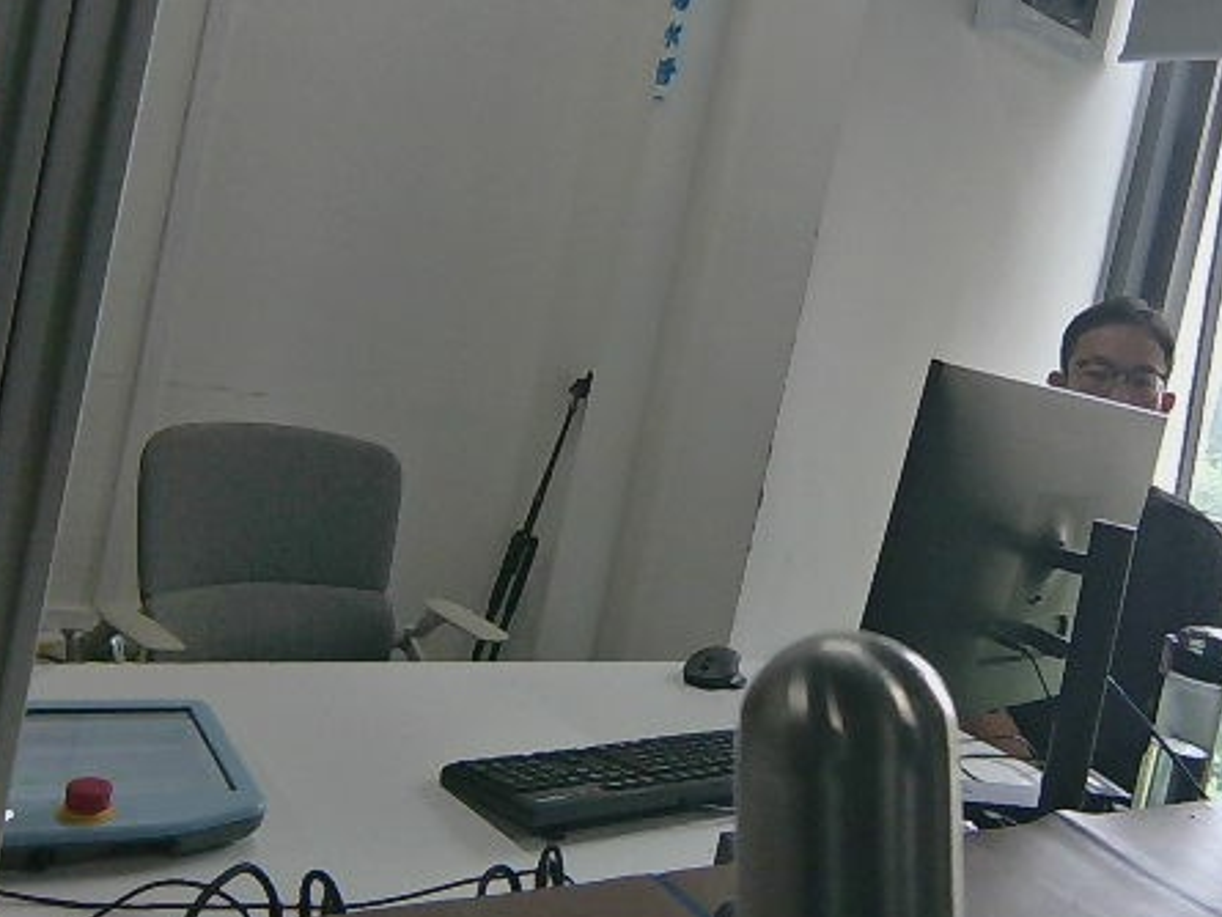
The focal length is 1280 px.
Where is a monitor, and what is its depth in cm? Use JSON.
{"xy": [1011, 470], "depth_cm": 117.2}
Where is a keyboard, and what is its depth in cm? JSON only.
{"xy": [553, 792], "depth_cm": 108.1}
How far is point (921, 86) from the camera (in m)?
2.551
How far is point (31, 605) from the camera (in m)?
0.527
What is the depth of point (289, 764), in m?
1.084
